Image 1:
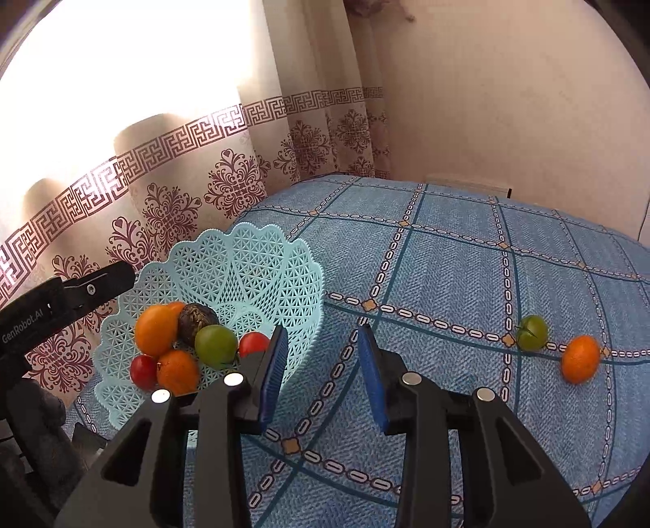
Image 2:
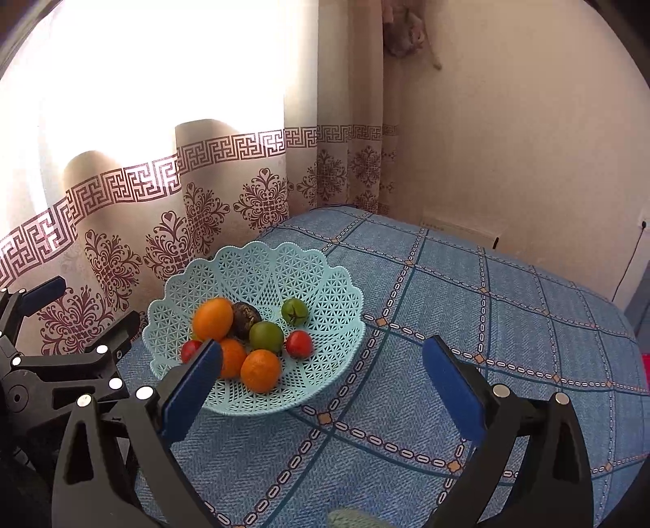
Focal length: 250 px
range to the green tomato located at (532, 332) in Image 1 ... 13.5 cm.
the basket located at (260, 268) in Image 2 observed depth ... 30.9 cm.
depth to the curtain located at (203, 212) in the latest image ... 42.8 cm.
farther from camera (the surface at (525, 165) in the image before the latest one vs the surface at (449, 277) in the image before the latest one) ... The surface at (525, 165) in the image before the latest one.
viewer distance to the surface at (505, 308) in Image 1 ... 17.8 cm.
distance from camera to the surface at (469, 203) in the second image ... 100.6 cm.
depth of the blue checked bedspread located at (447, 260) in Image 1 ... 23.2 cm.
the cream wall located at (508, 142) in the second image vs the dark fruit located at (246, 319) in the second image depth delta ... 52.4 cm.
